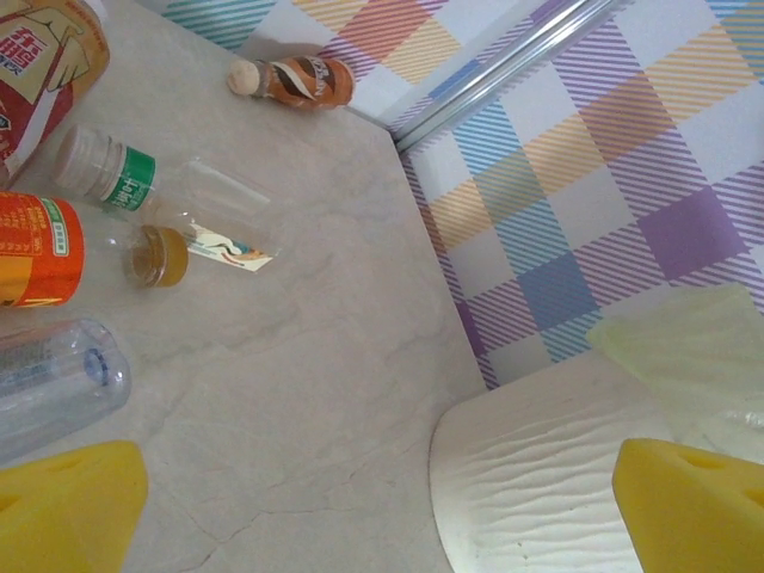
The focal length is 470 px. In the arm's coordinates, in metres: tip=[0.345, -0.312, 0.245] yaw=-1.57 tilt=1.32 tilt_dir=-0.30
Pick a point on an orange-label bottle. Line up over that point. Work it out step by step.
Orange-label bottle: pixel (41, 229)
Spot straight below the gripper: below the picture
Error right in the picture ~ -0.065 m
Error up in the picture ~ 0.135 m
Picture right, in the arm's axes = (cos(yaw), sin(yaw)) = (cos(-1.57), sin(-1.57)) = (0.001, -1.000)
Picture up, in the arm's axes = (-sin(yaw), cos(yaw)) = (1.000, 0.001)
Move = error right * picture right + error up * picture up = -0.065 * (0.001, -1.000) + 0.135 * (1.000, 0.001) = (0.135, 0.065) m
Target = tip + move = (0.345, -0.312) + (0.135, 0.065) = (0.480, -0.247) m
Length of the move = sqrt(0.135**2 + 0.065**2) = 0.150 m
Lined up already (within 0.02 m)? 0.150 >= 0.02, so no
